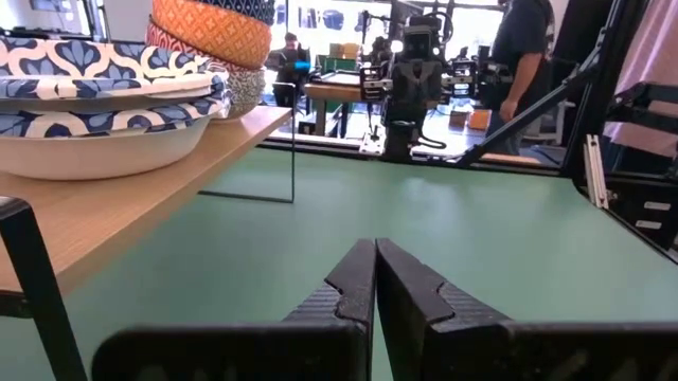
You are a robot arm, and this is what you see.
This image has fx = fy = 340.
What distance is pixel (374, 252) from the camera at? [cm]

9.3 centimetres.

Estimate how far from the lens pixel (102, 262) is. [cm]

16.4 centimetres.

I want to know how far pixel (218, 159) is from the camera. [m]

0.286 metres.

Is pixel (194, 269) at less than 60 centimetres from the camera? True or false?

True.

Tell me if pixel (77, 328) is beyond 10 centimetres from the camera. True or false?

True.

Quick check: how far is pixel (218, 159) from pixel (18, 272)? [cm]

17.3 centimetres.

